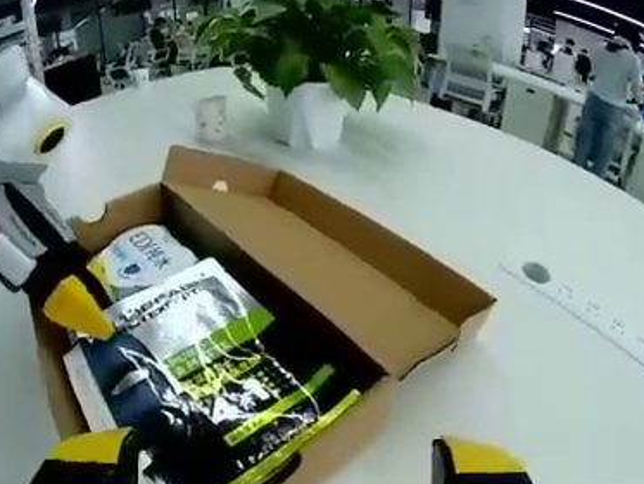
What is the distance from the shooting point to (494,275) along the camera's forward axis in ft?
1.25

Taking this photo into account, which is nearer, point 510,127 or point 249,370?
point 249,370

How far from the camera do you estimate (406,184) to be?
0.56 metres

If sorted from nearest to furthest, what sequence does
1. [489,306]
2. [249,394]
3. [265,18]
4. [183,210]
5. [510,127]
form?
[249,394], [489,306], [183,210], [265,18], [510,127]

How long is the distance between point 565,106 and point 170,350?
3.45 meters

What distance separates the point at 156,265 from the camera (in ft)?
0.87

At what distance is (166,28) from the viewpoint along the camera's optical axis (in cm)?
470.4

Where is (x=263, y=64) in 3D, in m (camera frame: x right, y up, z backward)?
(-0.092, 0.301, -0.560)

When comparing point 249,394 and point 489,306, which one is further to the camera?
point 489,306

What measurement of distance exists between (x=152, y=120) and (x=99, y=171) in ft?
1.12

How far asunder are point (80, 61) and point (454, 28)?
4.73 m

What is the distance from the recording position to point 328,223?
395 millimetres

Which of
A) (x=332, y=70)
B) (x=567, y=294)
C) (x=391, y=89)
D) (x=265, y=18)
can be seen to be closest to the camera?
(x=567, y=294)

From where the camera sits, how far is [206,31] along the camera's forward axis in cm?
53.4

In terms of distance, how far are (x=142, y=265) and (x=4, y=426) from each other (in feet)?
0.63

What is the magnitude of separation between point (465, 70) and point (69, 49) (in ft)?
19.83

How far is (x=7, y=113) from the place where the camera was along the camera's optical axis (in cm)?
14.6

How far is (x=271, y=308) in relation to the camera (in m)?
0.23

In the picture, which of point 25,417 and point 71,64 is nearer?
point 25,417

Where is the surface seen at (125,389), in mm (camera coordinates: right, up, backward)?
(-110, -83, -172)

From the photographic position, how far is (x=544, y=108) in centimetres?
243.4

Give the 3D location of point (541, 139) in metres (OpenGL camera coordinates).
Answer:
(1.835, 0.872, -2.563)

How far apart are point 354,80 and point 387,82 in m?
0.09
